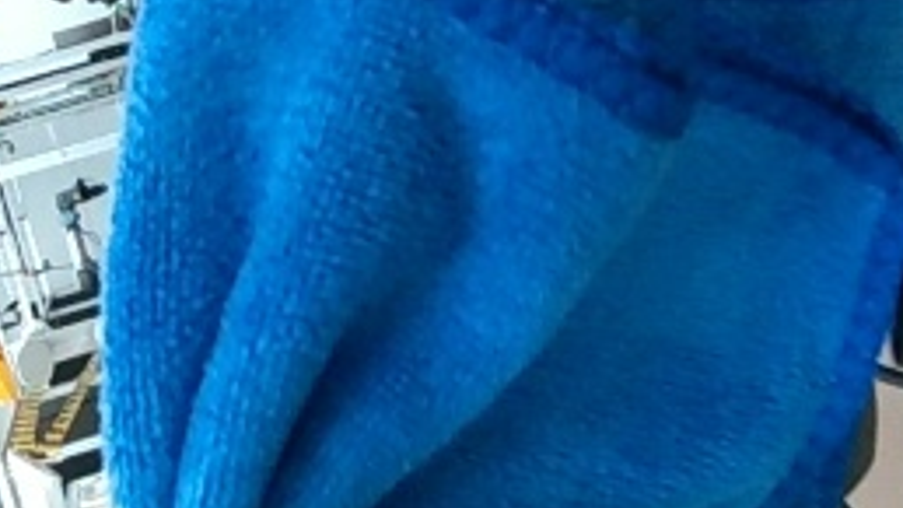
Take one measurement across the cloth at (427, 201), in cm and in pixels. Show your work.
True size ≈ 9.8 cm
Endpoints: (128, 90), (876, 369)
Size in pixels = √((876 − 128)² + (369 − 90)²) = 798 px
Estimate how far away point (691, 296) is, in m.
0.165
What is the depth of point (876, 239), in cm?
16.3
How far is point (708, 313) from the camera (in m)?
0.165
